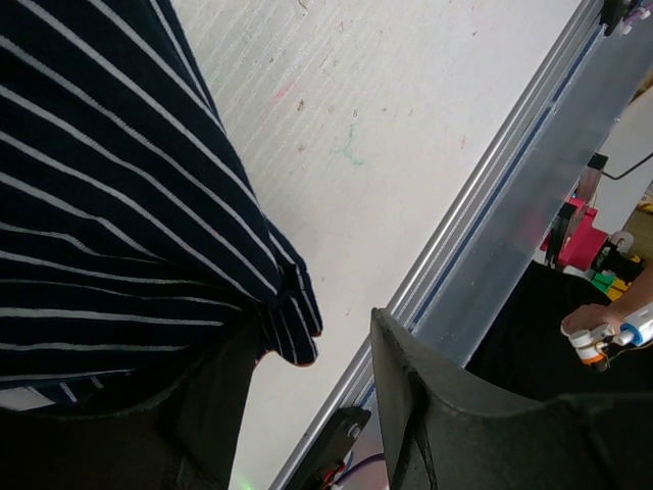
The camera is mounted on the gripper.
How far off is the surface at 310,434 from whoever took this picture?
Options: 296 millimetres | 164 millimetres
296 millimetres
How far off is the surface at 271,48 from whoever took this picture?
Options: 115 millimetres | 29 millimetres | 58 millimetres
115 millimetres
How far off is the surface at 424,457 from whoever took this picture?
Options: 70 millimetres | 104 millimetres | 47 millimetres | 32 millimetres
70 millimetres
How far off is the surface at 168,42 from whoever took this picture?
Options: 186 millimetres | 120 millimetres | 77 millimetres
77 millimetres
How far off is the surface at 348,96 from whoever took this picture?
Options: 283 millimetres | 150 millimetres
150 millimetres
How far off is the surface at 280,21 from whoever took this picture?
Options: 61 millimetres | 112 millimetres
112 millimetres
